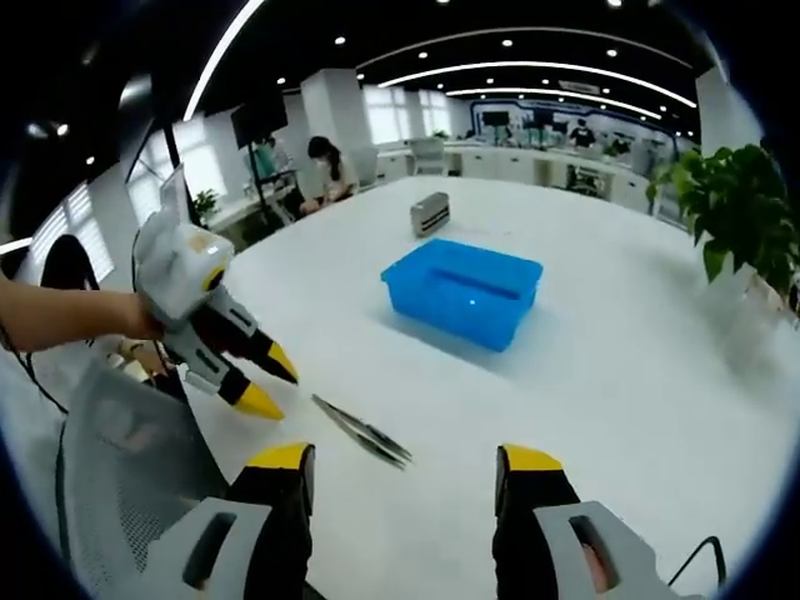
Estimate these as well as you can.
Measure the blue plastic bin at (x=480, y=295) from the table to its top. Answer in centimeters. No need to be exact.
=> Around 5 cm.
